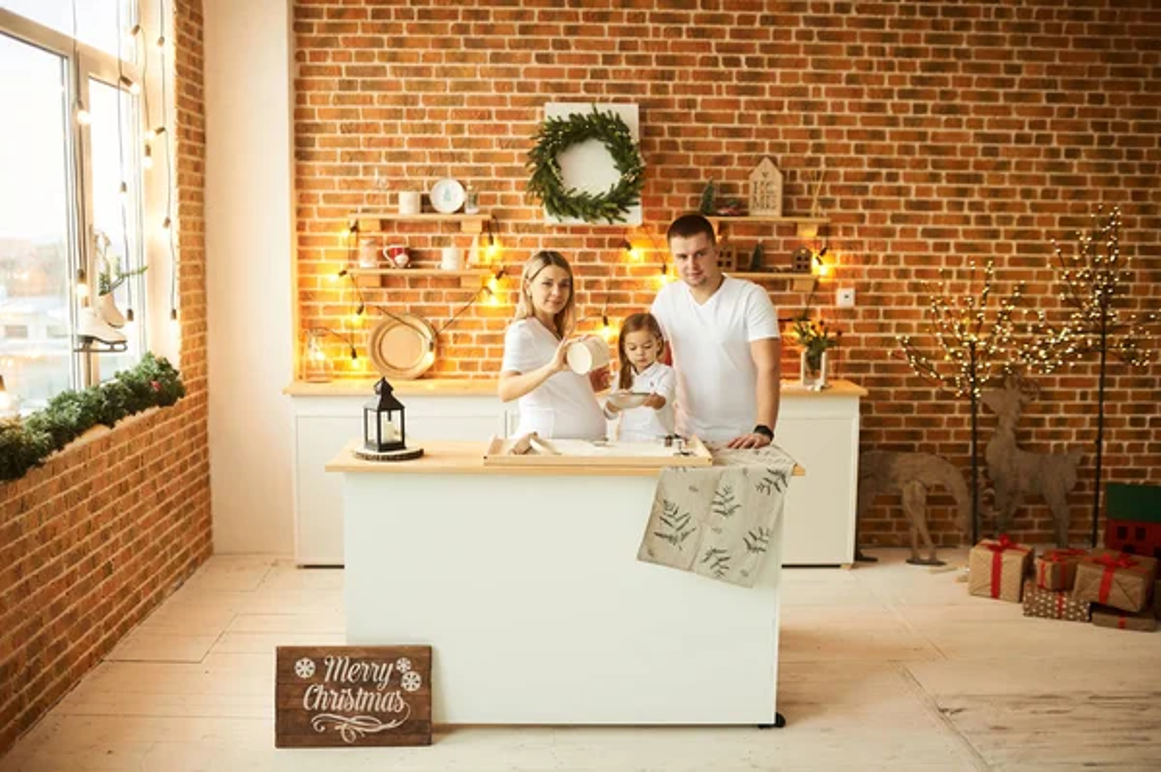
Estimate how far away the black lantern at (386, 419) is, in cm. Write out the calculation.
Endpoints: (383, 376), (385, 452)
True span ~ 24.3 cm
Span in pixels = sqrt((385 - 383)**2 + (452 - 376)**2) = 76 px
Focal length ~ 1120 px
Distance from the camera = focal length * true span / span in pixels = 1120 * 24.3 / 76 = 358.1 cm
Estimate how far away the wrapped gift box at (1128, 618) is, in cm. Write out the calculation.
Endpoints: (1090, 616), (1160, 624)
True span ~ 30.2 cm
Span in pixels = sqrt((1160 - 1090)**2 + (624 - 616)**2) = 70 px
Distance from the camera = focal length * true span / span in pixels = 1120 * 30.2 / 70 = 483.2 cm
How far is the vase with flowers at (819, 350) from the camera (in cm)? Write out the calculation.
Endpoints: (816, 320), (816, 391)
True span ~ 35.7 cm
Span in pixels = 391 - 320 = 71 px
Distance from the camera = focal length * true span / span in pixels = 1120 * 35.7 / 71 = 563.2 cm
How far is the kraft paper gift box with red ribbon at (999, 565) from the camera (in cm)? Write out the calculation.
Endpoints: (1004, 536), (1004, 601)
True span ~ 30.1 cm
Span in pixels = 601 - 536 = 65 px
Distance from the camera = focal length * true span / span in pixels = 1120 * 30.1 / 65 = 518.6 cm
